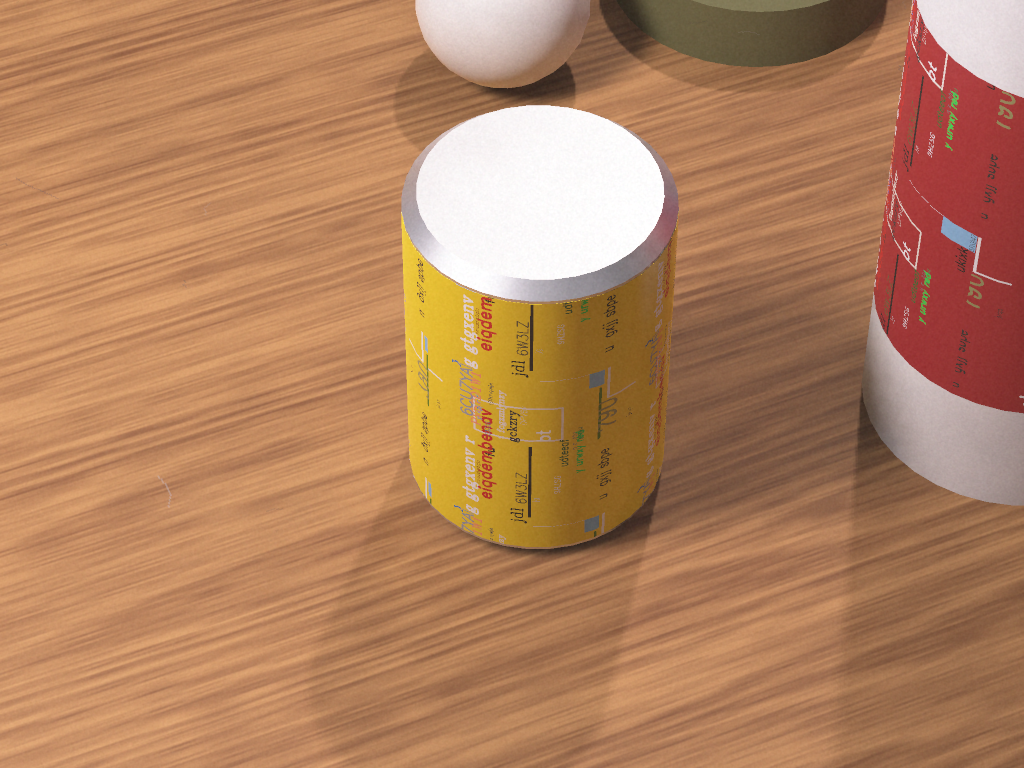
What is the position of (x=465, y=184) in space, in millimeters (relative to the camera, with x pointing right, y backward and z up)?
(-12, -807, 53)

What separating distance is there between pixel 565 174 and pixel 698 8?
196 mm

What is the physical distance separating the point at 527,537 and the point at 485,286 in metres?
0.10

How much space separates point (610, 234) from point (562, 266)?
1.7 centimetres

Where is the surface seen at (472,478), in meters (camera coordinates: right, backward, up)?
(-0.011, -0.844, -0.026)

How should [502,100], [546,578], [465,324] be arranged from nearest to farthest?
[465,324], [546,578], [502,100]

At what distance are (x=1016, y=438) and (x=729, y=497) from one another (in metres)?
0.08

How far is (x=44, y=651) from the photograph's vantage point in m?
0.84

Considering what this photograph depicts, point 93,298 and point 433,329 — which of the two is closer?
point 433,329

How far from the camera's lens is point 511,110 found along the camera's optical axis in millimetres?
826

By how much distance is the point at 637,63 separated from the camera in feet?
3.29

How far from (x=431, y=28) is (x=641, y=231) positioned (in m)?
0.20

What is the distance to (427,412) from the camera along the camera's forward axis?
2.758ft

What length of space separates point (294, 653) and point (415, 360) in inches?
3.47

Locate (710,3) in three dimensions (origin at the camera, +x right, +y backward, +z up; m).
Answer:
(0.065, -0.986, 0.124)

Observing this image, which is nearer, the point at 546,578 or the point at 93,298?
the point at 546,578

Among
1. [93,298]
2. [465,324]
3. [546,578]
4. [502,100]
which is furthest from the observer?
[502,100]

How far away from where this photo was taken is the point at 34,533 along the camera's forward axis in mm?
868

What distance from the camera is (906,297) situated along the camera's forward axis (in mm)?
845

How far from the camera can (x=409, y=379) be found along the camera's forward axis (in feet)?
2.78

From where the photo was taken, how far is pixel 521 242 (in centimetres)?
79.3

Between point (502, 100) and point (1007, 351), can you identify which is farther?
point (502, 100)

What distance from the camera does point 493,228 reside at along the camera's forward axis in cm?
79.6
